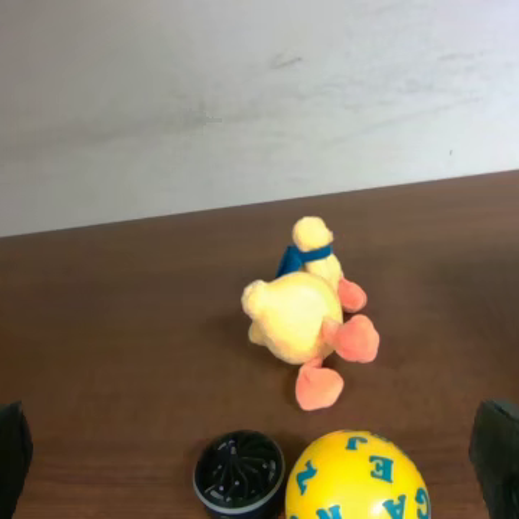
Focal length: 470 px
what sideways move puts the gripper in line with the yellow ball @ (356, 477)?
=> Something like 1.8 in to the right.
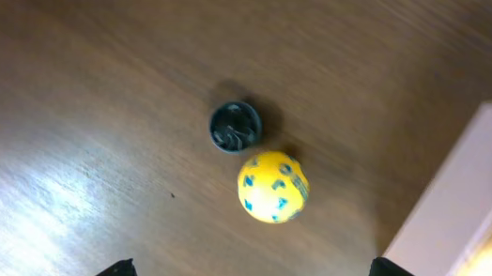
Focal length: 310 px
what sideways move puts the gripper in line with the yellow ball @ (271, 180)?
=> Something like 0.6 in to the right.
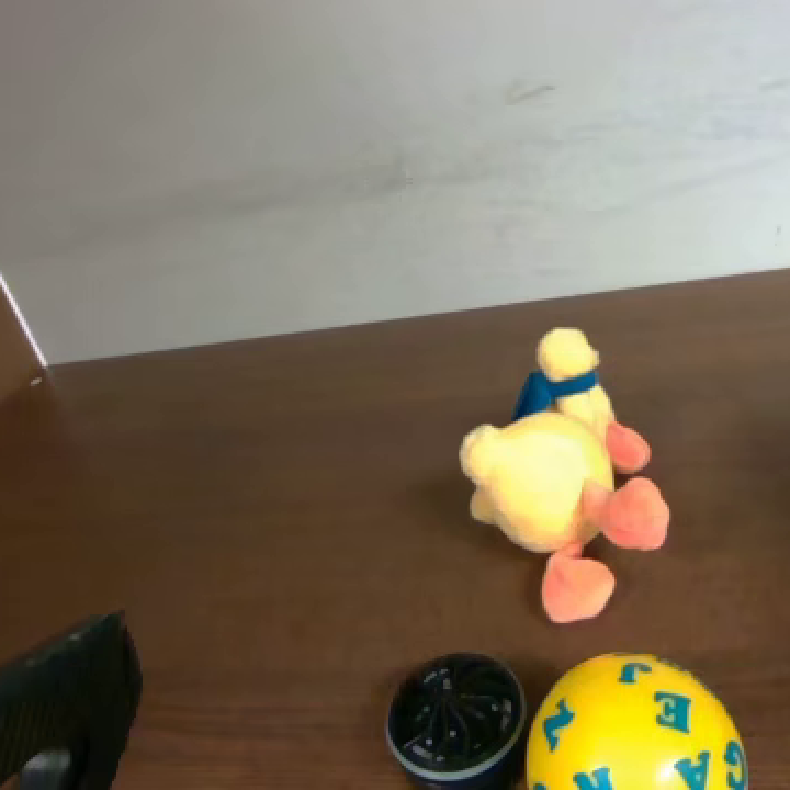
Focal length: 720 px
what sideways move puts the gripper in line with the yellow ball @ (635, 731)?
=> Something like 1.8 in to the right.
